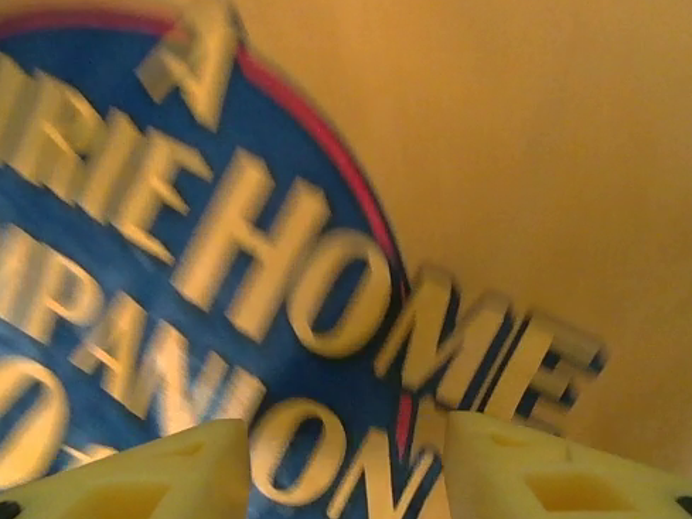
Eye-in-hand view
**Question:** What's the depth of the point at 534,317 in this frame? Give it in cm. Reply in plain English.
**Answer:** The camera is separated from the point at 534,317 by 11.6 cm.

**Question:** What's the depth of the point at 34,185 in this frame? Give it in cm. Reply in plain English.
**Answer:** The camera is separated from the point at 34,185 by 12.4 cm.

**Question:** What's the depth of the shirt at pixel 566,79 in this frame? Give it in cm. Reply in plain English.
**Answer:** The camera is separated from the shirt at pixel 566,79 by 10.9 cm.

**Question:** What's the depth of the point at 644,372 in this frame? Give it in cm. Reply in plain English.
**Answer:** The camera is separated from the point at 644,372 by 11.9 cm.

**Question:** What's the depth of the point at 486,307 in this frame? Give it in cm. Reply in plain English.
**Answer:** The camera is separated from the point at 486,307 by 11.6 cm.

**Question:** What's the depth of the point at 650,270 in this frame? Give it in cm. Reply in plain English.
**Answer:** The camera is separated from the point at 650,270 by 11.4 cm.

